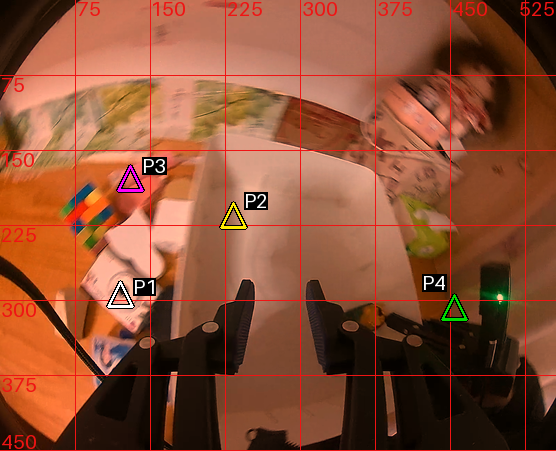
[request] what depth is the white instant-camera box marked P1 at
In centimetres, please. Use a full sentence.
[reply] The white instant-camera box marked P1 appears at a camera distance of 16.9 centimeters.
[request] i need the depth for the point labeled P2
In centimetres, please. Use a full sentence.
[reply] Measured from the camera, the point labeled P2 is 28.3 centimeters away.
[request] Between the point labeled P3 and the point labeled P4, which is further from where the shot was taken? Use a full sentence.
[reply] Comparing the point labeled P4 with the point labeled P3, the object at greater depth is the point labeled P4.
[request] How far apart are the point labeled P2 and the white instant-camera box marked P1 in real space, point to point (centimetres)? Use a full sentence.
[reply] Measured point to point, the point labeled P2 and the white instant-camera box marked P1 are 17.7 centimeters apart.
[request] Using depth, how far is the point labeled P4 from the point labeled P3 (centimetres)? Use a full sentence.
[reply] The actual distance between the point labeled P4 and the point labeled P3 is close to 64.4 centimeters.
